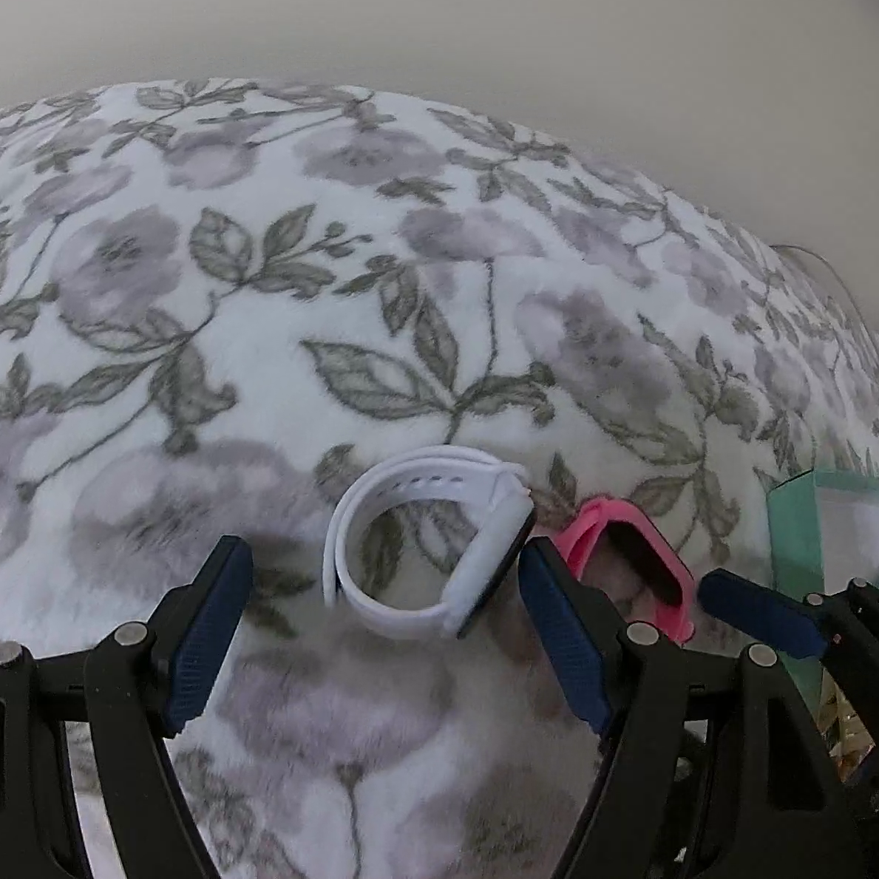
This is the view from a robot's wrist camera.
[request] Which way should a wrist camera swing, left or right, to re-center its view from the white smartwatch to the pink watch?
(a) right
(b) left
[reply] a
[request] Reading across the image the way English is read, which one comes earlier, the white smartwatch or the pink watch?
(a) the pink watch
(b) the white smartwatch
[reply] b
